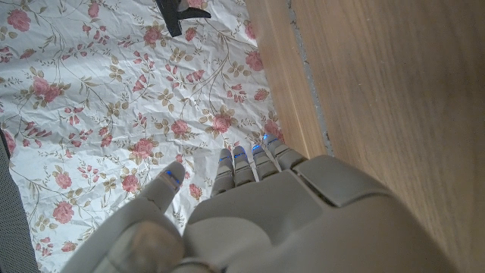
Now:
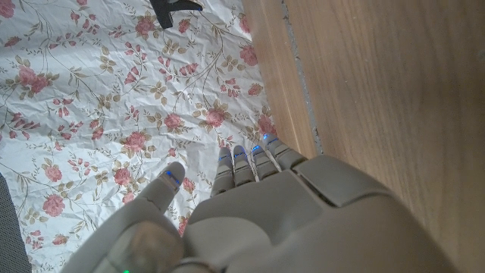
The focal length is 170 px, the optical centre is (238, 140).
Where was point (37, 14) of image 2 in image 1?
[51, 27]
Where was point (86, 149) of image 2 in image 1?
[95, 156]
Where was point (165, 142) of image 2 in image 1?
[172, 149]
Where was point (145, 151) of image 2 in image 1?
[152, 157]
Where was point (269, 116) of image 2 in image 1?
[276, 121]
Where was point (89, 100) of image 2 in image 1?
[98, 108]
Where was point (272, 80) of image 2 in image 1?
[279, 85]
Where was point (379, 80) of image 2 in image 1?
[396, 82]
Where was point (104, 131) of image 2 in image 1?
[113, 138]
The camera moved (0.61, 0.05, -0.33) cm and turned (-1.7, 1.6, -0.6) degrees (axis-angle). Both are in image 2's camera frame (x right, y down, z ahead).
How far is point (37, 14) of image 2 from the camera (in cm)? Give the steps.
In image 1: (51, 27)
Lens distortion: small, but non-square pixels can throw off triangulation
Depth by eye ≈ 49.8 cm
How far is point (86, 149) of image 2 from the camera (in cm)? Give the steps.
In image 1: (95, 156)
Lens distortion: small
Corrected for the turn = (95, 156) rotated by (1.7, -1.6, 0.6) degrees = (87, 150)
Disparity in x = 87 − 86 = 1 px, too small to triangulate
Depth by eye ≈ 48.1 cm
